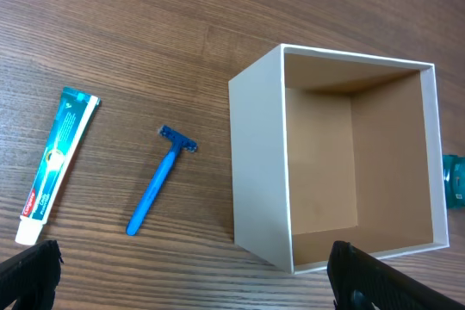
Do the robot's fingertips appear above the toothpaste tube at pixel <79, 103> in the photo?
no
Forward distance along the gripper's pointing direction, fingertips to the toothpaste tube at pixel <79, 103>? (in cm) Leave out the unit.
18.4
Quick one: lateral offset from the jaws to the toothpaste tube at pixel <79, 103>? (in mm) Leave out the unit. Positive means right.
-108
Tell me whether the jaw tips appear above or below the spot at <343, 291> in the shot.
above
